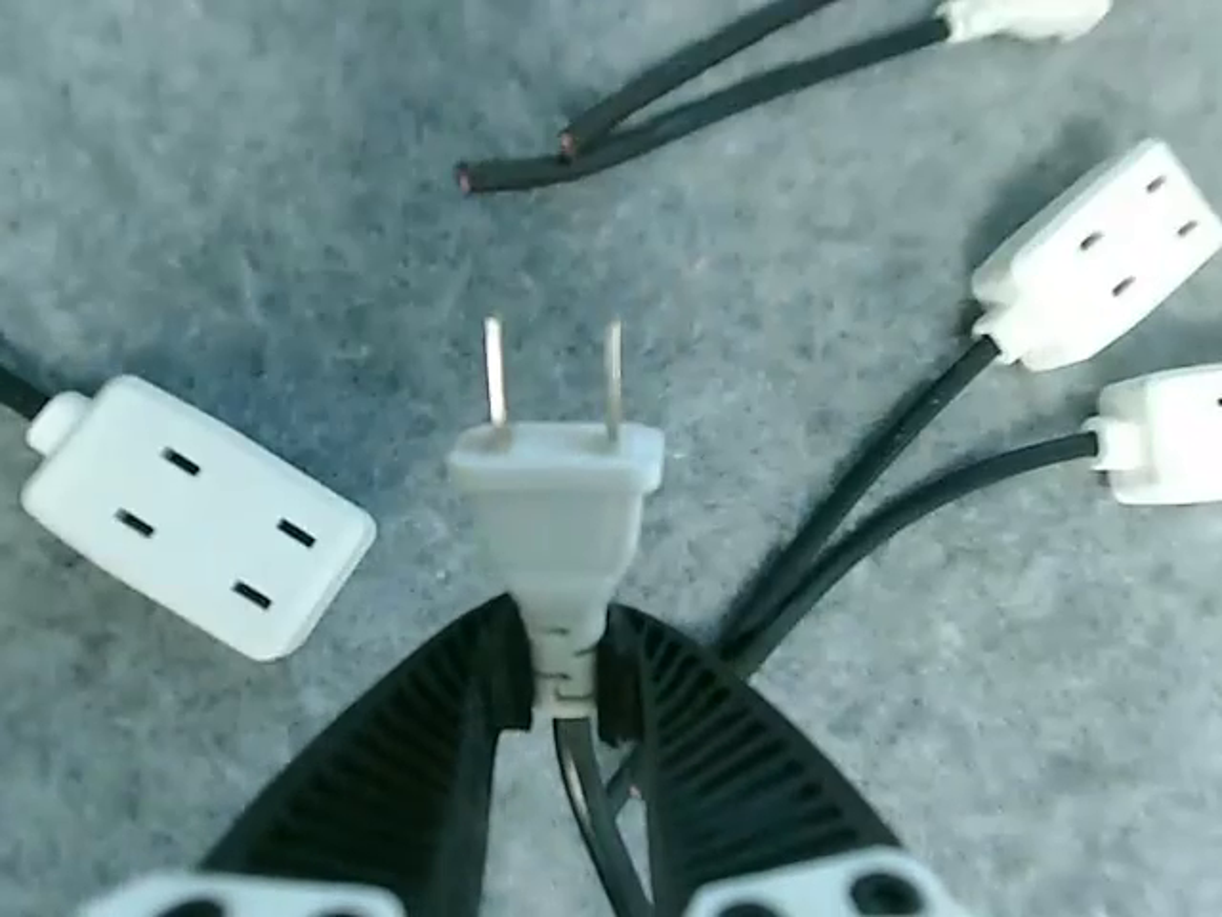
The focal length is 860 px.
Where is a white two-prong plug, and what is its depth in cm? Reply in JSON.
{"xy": [556, 497], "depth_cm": 10.6}
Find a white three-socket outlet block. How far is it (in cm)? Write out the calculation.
Position in the image: (201, 518)
Edges: (36, 417), (330, 600)
Apparent span = sqrt((330 - 36)**2 + (600 - 417)**2) = 346 px
Real span ~ 5.7 cm
Distance from the camera = focal length * real span / apparent span = 860 * 5.7 / 346 = 14.2 cm
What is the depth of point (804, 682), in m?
0.18
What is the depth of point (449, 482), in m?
0.17
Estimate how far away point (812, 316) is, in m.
0.19
